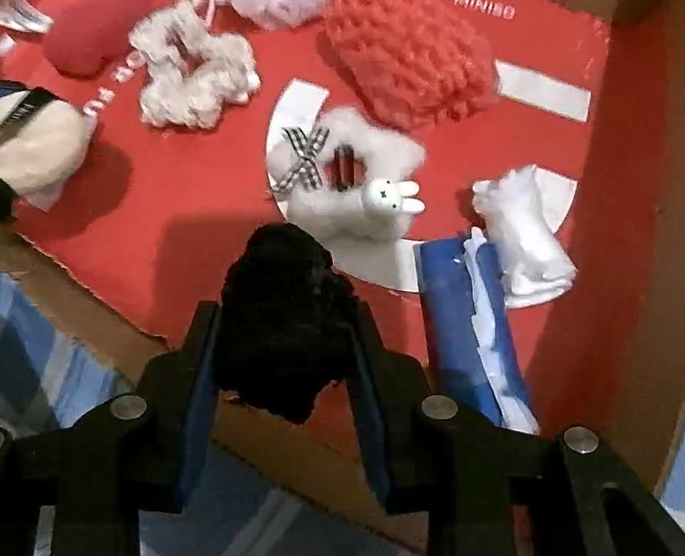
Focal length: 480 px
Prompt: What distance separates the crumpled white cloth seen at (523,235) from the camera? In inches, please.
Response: 6in

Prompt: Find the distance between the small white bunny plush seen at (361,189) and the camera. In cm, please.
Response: 17cm

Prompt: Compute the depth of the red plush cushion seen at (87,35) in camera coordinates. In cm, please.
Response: 21cm

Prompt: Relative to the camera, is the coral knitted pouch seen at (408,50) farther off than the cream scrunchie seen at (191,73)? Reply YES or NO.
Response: NO

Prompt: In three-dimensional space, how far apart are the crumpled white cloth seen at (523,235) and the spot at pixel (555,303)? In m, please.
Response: 0.03m

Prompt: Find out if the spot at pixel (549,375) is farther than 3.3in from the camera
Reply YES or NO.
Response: YES

